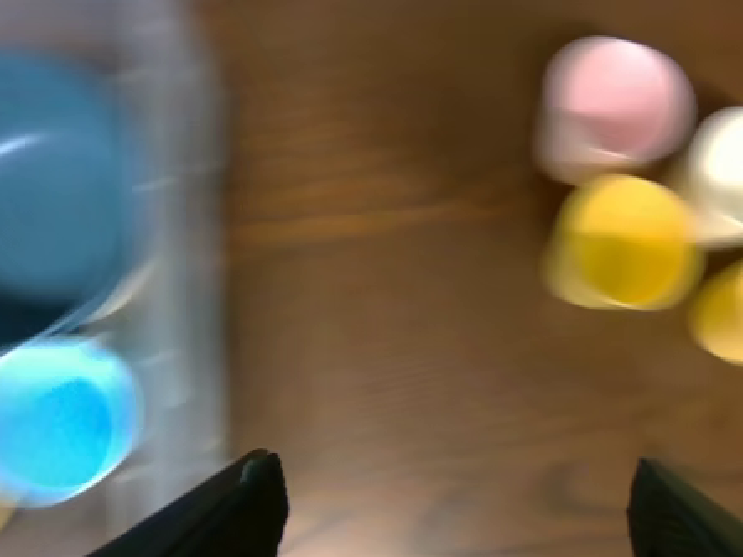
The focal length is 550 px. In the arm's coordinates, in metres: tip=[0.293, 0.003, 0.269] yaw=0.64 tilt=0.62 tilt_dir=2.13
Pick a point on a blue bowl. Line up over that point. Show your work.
Blue bowl: at (19, 185)
Going straight down, the gripper lands at: (425, 428)
Error right in the image ≈ -0.265 m
Error up in the image ≈ 0.153 m
Image right, in the arm's axes = (cos(yaw), sin(yaw)) = (cos(0.64), sin(0.64)) = (0.802, 0.597)
Image up, in the arm's axes = (-sin(yaw), cos(yaw)) = (-0.597, 0.802)
Move = error right × image right + error up × image up = -0.265 × (0.802, 0.597) + 0.153 × (-0.597, 0.802) = (-0.304, -0.035) m
New position = tip + move = (0.293, 0.003) + (-0.304, -0.035) = (-0.011, -0.032) m
Distance to move = √((-0.304)² + (-0.035)²) = 0.306 m
Lined up to begin with (within 0.02 m)? 0.306 ≥ 0.02, so no
